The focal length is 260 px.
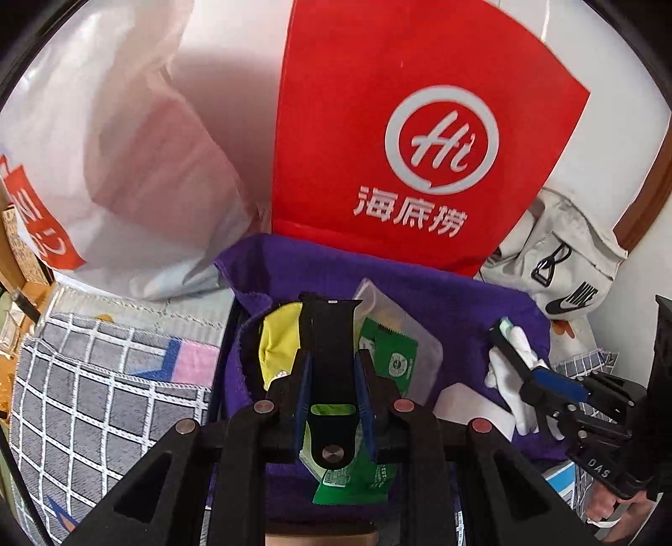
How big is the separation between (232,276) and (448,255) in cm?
19.5

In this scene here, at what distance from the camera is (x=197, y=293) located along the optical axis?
0.211m

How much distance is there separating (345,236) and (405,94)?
0.129m

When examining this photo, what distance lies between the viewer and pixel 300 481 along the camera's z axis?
14.0 cm

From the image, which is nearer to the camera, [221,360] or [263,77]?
[221,360]

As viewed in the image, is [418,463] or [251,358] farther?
[251,358]

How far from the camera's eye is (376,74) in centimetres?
10.9

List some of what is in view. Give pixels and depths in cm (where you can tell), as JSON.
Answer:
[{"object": "purple towel", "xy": [441, 303], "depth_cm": 25.1}, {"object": "checked blanket", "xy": [84, 378]}, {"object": "green sachet", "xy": [390, 357], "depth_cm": 16.6}, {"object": "red paper bag", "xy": [399, 126], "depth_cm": 13.6}, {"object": "black watch strap", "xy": [332, 332], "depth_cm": 13.1}, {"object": "yellow cloth", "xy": [277, 340], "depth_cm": 17.1}]

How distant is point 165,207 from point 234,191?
0.071 meters

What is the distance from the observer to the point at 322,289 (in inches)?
9.07

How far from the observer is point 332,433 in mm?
107

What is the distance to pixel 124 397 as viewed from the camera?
14.2 centimetres

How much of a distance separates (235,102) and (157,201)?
0.541ft

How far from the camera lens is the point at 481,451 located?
5.2 cm

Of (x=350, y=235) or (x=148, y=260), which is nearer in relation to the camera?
(x=148, y=260)

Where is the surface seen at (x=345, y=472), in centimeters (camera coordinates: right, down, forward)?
(0.8, 10.5, 12.4)

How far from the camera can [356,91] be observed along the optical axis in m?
0.120

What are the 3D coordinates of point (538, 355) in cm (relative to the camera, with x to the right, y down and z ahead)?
(23.7, 7.3, 21.9)
